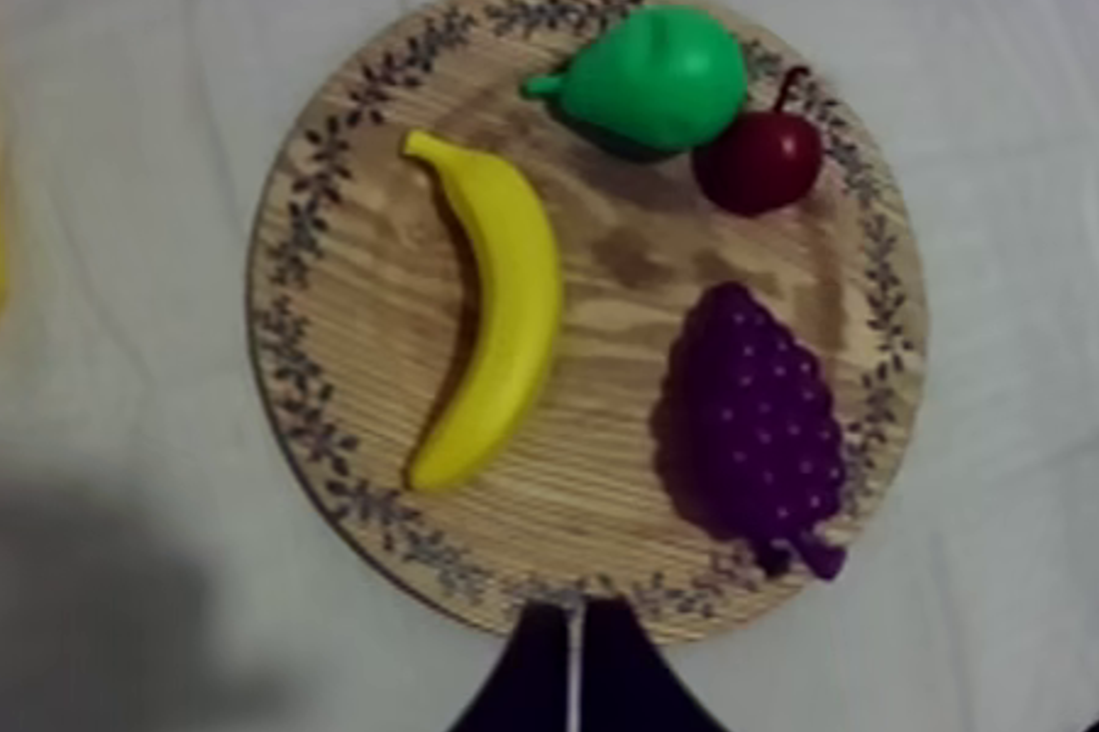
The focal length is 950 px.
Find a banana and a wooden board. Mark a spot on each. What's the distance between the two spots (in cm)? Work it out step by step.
Banana: at (492, 196), depth ~ 39.1 cm
Wooden board: at (565, 528), depth ~ 41.3 cm
Gap across the image ~ 14.5 cm
Depth gap = 41.3 - 39.1 = 2.2 cm
Distance = sqrt(gap across the image**2 + depth gap**2) = sqrt(14.5**2 + 2.2**2) = 14.7 cm
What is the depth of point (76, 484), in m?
0.37
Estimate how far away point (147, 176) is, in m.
0.39
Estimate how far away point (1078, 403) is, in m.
0.49
